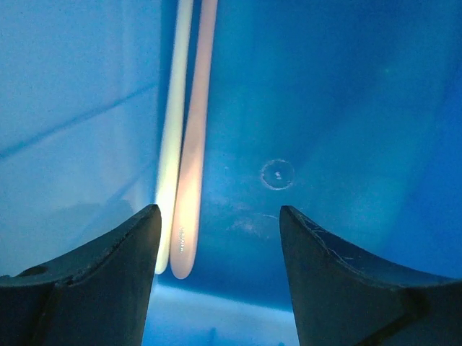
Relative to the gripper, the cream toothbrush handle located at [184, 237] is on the left.
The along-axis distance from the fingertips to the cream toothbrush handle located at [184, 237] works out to 0.011 m.
